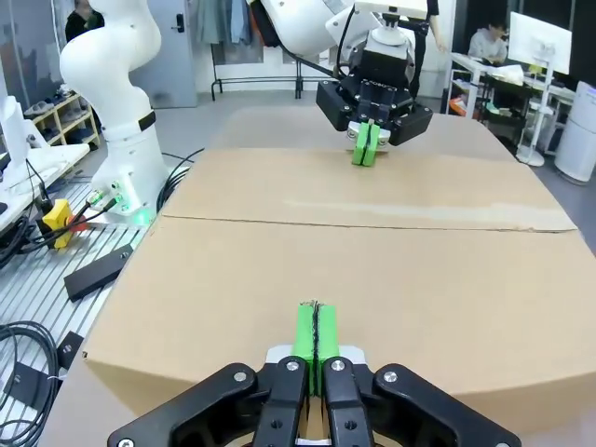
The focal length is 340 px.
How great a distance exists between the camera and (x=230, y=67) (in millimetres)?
3619

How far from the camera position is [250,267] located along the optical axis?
0.657 feet

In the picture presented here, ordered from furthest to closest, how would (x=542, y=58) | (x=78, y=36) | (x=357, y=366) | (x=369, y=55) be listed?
1. (x=542, y=58)
2. (x=78, y=36)
3. (x=369, y=55)
4. (x=357, y=366)

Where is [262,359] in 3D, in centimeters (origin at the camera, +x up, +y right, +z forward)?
(-5.7, -1.6, 14.1)

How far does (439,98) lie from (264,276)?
4192 mm

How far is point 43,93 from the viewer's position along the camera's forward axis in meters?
2.598

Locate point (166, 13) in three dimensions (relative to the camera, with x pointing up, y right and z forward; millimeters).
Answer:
(2241, -1372, 2788)

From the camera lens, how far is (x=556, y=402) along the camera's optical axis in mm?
147

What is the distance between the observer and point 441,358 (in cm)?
14.2

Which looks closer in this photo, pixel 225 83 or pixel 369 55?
pixel 369 55

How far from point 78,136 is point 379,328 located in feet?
12.755

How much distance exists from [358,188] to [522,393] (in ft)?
0.629

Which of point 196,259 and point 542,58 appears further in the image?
point 542,58

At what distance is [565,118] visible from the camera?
2491 mm

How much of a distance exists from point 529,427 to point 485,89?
9.324 feet

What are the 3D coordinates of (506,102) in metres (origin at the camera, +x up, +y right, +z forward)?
(1.060, 1.717, 2.296)

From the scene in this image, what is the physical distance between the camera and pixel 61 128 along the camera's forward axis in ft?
8.203

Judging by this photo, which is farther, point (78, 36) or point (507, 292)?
point (78, 36)

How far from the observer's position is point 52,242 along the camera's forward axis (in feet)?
1.909

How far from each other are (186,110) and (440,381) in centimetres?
378.1

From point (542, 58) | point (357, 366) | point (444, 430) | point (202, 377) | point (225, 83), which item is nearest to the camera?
point (444, 430)

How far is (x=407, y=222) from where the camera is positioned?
0.232 m

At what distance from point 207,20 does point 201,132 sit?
4.620 feet
